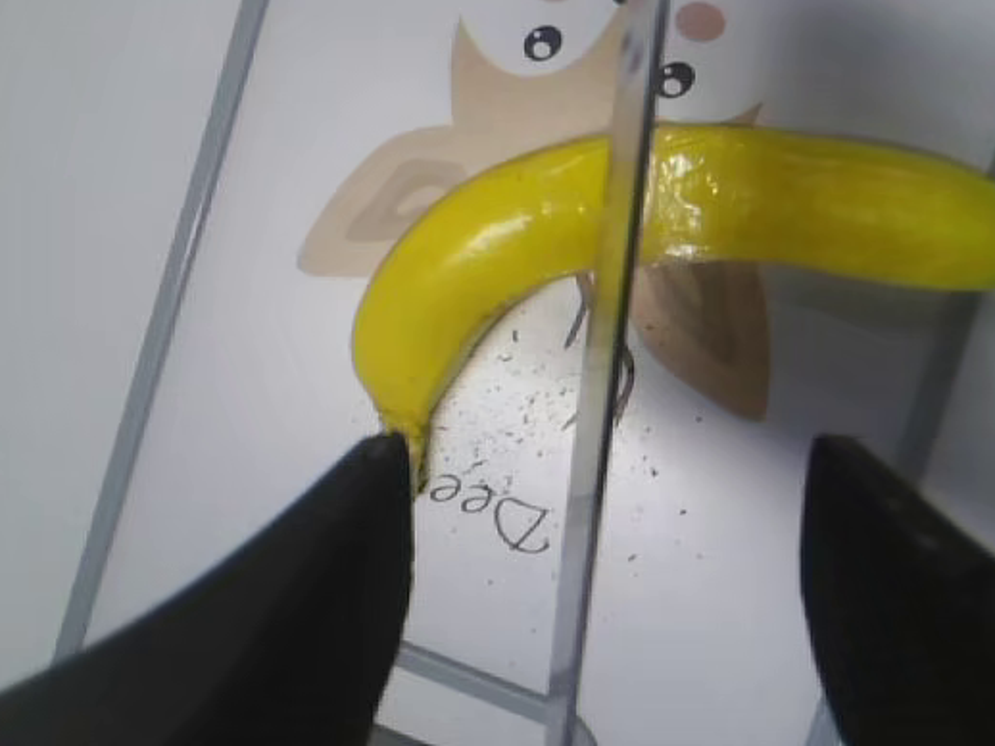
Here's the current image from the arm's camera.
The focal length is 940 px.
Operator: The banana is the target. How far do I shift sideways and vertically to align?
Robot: Right 57mm / up 6mm.
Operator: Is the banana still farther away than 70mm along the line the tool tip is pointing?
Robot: Yep.
